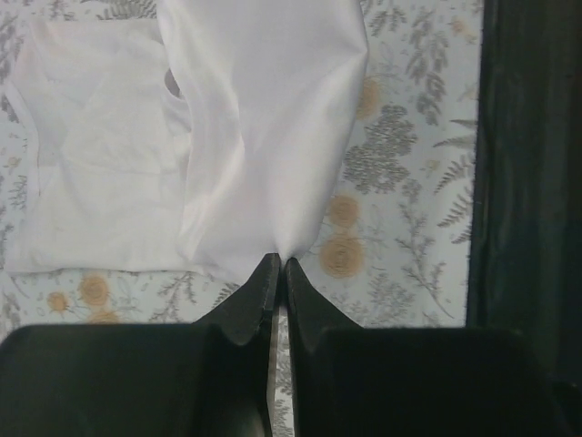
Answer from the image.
**Tell me which of the spot at x=265, y=267 and the spot at x=95, y=296 sits nearer to the lens.**
The closer one is the spot at x=265, y=267.

**farther from camera: the spot at x=537, y=196 or the spot at x=446, y=382?**
Probably the spot at x=537, y=196.

**What depth would a depth sensor at the camera report for the spot at x=288, y=165?**
About 16.9 centimeters.

**is the camera less than 80 centimeters away from the spot at x=456, y=96**
yes

**Please tell me the depth of the spot at x=576, y=312 as seen from the camera.**
That's 31.1 centimeters.

